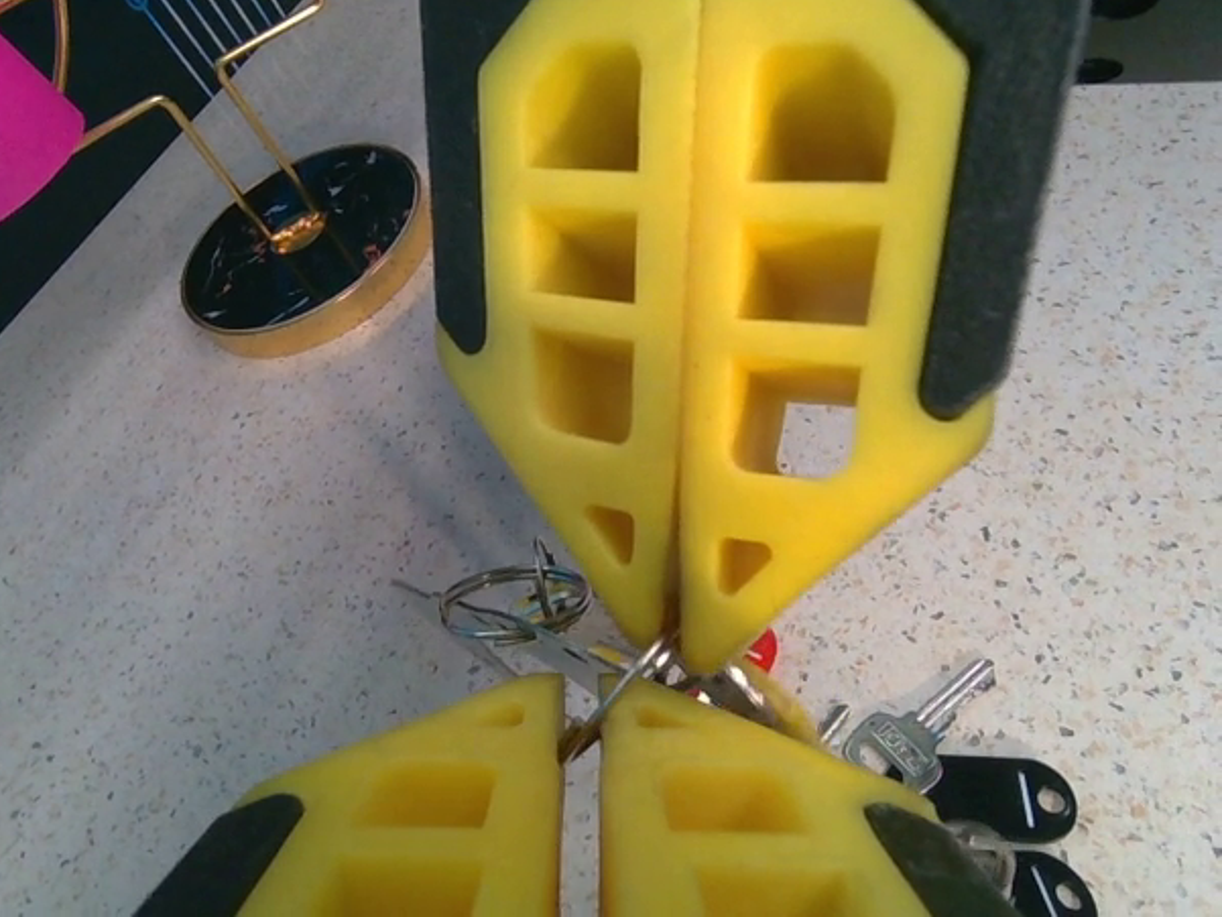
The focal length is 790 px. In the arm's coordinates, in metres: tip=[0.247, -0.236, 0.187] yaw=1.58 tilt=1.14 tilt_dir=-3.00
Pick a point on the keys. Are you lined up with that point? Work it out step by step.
Keys: at (913, 724)
Spot straight below the gripper: (761, 899)
Gap right in the picture ~ 0.051 m
Gap up in the picture ~ 0.044 m
Picture right, in the arm's axes = (cos(yaw), sin(yaw)) = (cos(1.58), sin(1.58)) = (-0.009, 1.000)
Picture up, in the arm's axes = (-sin(yaw), cos(yaw)) = (-1.000, -0.009)
Move = gap right * picture right + gap up * picture up = 0.051 * (-0.009, 1.000) + 0.044 * (-1.000, -0.009) = (-0.044, 0.051) m
New position = tip + move = (0.247, -0.236) + (-0.044, 0.051) = (0.203, -0.185) m
Distance to move = sqrt((-0.044)**2 + 0.051**2) = 0.067 m
Lined up (within 0.02 m)? 0.067 >= 0.02, so no
